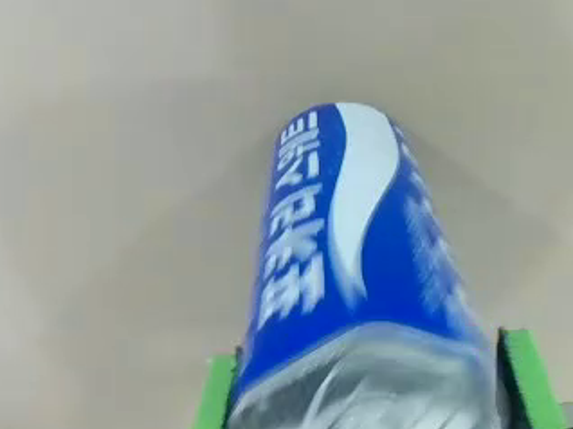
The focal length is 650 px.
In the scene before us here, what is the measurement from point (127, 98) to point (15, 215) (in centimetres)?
7.5

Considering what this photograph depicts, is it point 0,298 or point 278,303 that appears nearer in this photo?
point 278,303

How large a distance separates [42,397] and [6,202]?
0.114 metres

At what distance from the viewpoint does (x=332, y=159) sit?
17.2cm

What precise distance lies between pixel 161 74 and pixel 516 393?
0.162 m

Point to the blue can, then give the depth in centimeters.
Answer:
(350, 251), 13.1 centimeters

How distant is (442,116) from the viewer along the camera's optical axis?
0.226 m

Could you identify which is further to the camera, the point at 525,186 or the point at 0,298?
the point at 0,298

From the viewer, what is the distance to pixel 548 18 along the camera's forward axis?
0.205 meters

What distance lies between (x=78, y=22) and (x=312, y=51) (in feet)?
0.274

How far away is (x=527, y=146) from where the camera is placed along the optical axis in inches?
9.05

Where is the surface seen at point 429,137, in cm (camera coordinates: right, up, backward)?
(5.2, 2.8, -23.1)

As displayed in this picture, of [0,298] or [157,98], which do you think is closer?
[157,98]

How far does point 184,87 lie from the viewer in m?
0.226

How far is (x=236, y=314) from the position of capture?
0.277m

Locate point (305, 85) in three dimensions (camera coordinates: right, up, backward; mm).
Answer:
(6, 45, -224)

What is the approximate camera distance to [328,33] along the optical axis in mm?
213

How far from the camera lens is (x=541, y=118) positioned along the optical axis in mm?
224
